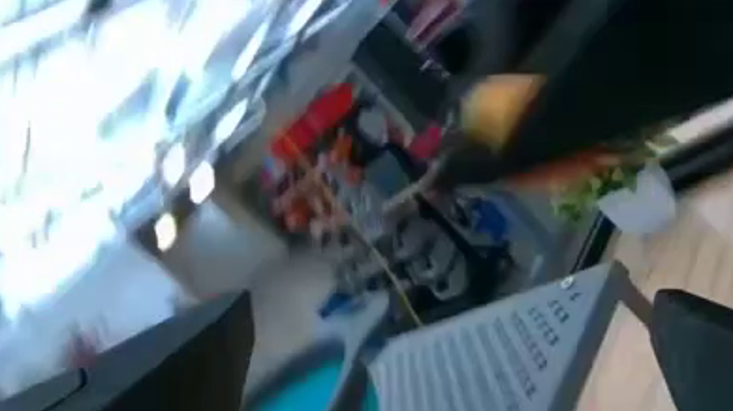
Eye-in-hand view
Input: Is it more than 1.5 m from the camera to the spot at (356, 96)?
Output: yes
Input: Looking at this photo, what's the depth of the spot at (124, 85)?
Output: 4.79 m
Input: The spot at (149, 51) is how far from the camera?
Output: 4.77 m
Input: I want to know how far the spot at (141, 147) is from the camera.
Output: 5.08 m
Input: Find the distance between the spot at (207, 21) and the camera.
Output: 4.91 m
